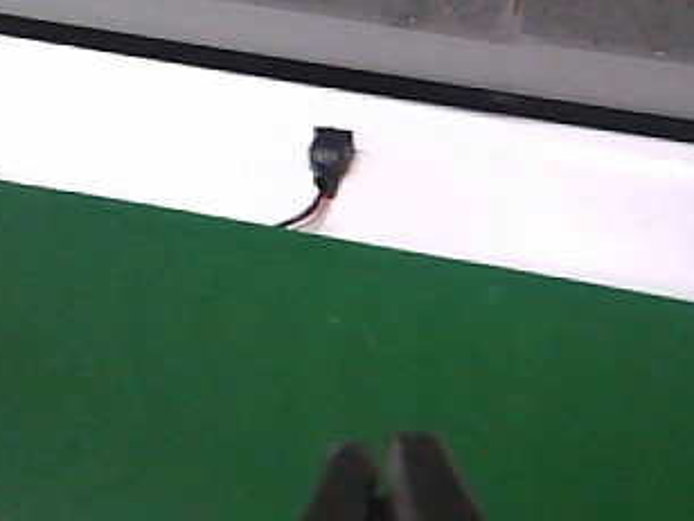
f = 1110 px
Using depth, how far is pixel (674, 283) from pixel (372, 325)?
(A) 27.5 cm (B) 16.9 cm
B
Tell me which of pixel (377, 307) and pixel (607, 89) sits nearer to the lens.
(A) pixel (377, 307) (B) pixel (607, 89)
A
Depth of pixel (32, 382) from the viewer?
(A) 59.6 cm (B) 136.1 cm (C) 39.4 cm (D) 90.0 cm
C
How much farther into the scene does pixel (158, 145) lie than pixel (372, 325)?
(A) 18.4 cm (B) 10.6 cm (C) 31.9 cm (D) 55.3 cm
A
